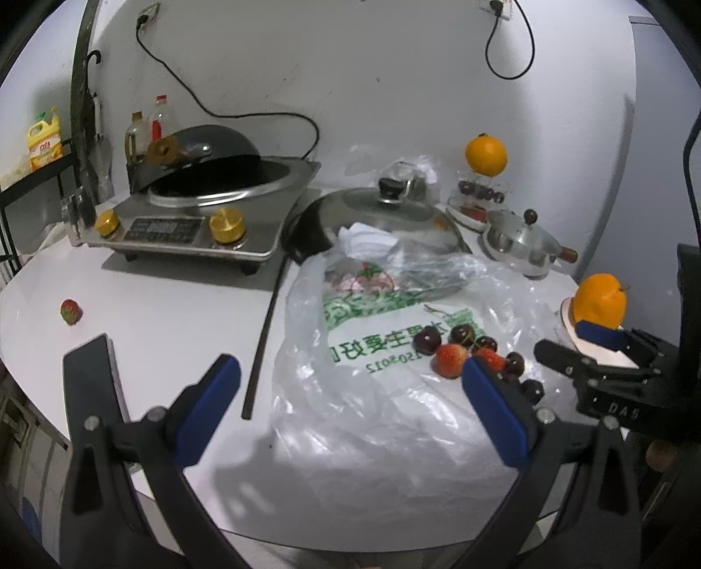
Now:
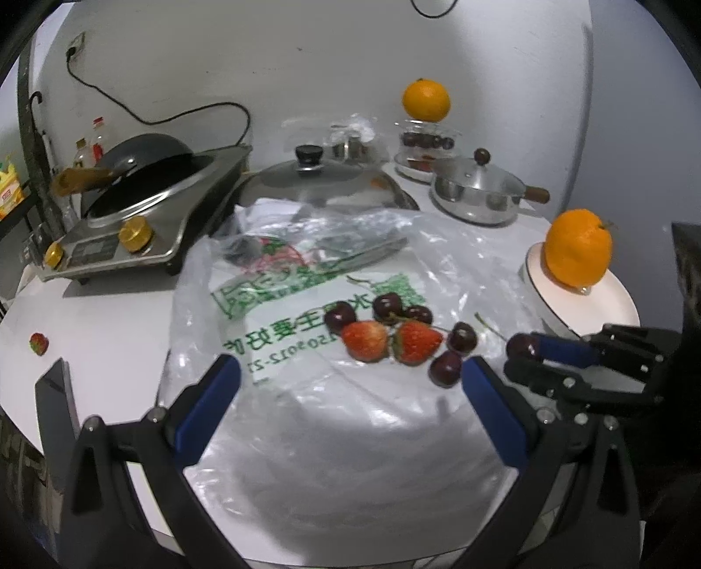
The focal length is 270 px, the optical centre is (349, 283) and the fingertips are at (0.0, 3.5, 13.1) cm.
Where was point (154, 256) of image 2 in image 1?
[248, 253]
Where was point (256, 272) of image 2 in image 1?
[348, 290]
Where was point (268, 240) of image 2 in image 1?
[368, 264]
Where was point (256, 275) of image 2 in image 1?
[346, 293]
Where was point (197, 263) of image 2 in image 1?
[316, 276]
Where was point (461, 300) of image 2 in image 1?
[515, 335]
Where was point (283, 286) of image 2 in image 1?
[372, 306]
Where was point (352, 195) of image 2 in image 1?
[416, 232]
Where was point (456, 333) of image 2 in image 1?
[510, 360]
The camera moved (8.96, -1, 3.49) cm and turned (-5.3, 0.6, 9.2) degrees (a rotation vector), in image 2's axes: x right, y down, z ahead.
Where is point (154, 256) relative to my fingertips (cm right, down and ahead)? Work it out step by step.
Match in image 1: (248, 253)
Lens distortion: too large to triangulate
Estimated depth ≈ 22.4 cm
Right of the camera ≈ -20.0 cm
Down from the camera ≈ -2.8 cm
From the fingertips = (right, down, depth) − fingertips = (-20.0, -2.8, 22.4) − (0.0, 3.5, 13.1) = (-20.0, -6.3, 9.3) cm
Would closing now pinch that exact spot? no
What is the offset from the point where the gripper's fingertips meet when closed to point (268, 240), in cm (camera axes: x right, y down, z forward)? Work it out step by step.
Match in image 1: (368, 264)
Lens distortion: small
With the camera's turn undone = (368, 264) rotated by (5.3, -0.6, -9.2) degrees = (360, 236)
Parallax in x = 360 − 268 = 92 px
Pixels from centre = 360 − 349 = 11 px
Depth = (focal length × move right − pixels from centre × move ahead) / parallax = (270 × 8.96 − 11 × 3.49) / 92 = (2419.2 − 38.39) / 92 = 2380.81 / 92 = 25.9 cm
Right of the camera ≈ -8.0 cm
Down from the camera ≈ -4.4 cm
From the fingertips = (right, down, depth) − fingertips = (-8.0, -4.4, 25.9) − (0.0, 3.5, 13.1) = (-8.0, -7.9, 12.8) cm
Would closing now pinch that exact spot? no
